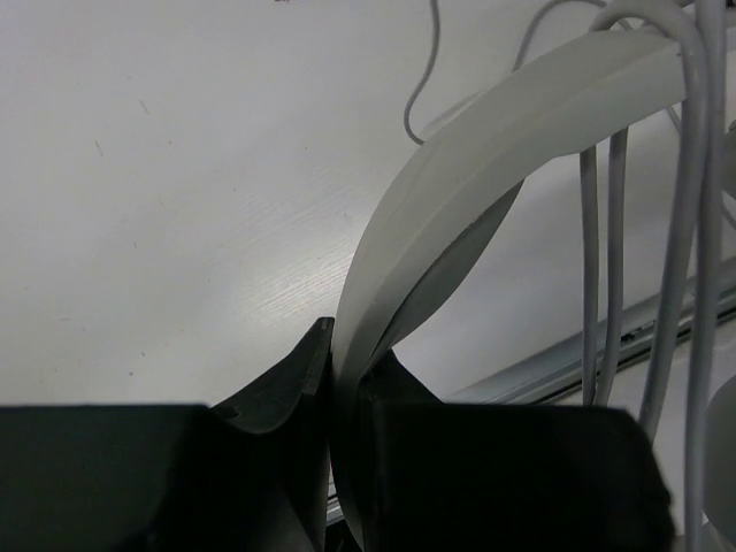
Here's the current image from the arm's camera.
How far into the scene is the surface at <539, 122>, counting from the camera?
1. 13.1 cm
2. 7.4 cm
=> 2
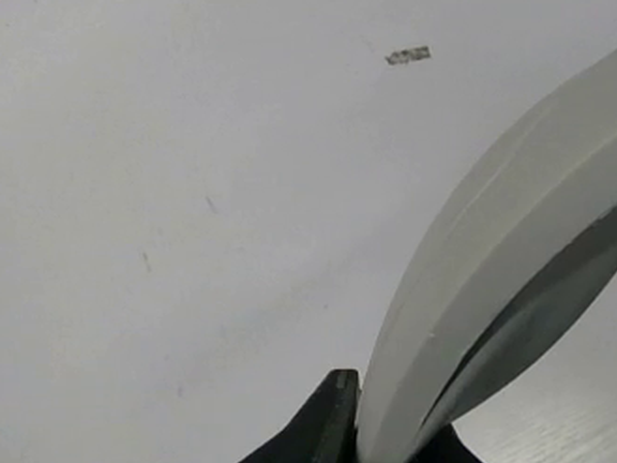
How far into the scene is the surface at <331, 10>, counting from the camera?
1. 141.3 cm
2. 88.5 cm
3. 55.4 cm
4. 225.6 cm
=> 3
